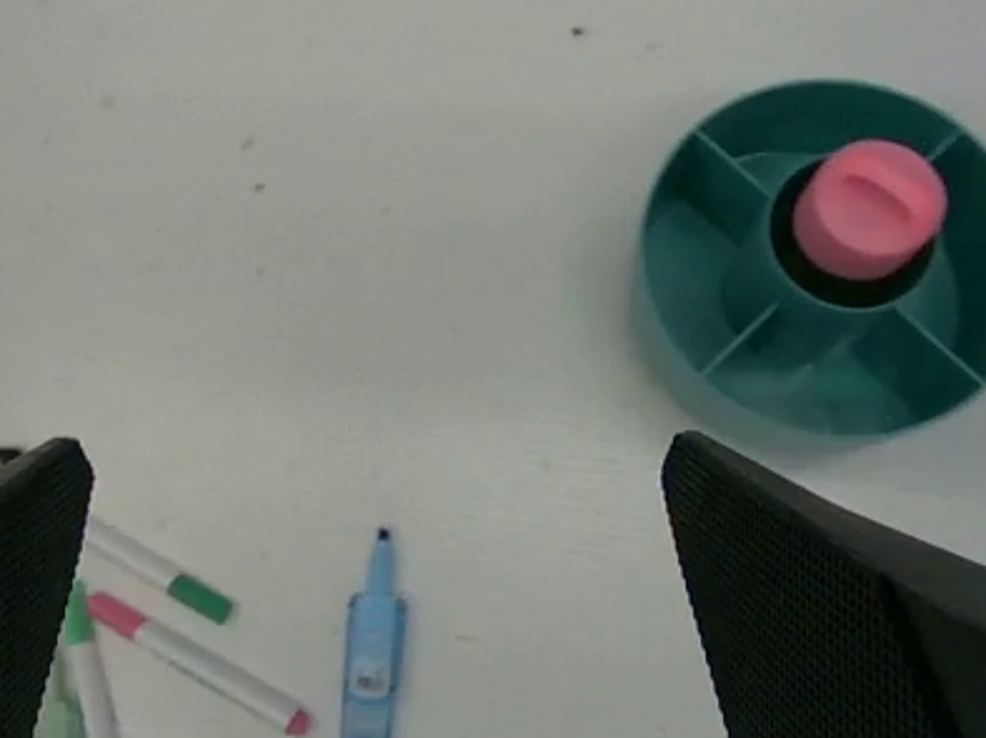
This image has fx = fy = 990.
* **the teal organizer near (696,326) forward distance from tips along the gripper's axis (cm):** 18.2
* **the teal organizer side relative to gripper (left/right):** right
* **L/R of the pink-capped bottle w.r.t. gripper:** right
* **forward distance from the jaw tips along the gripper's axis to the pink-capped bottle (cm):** 15.3
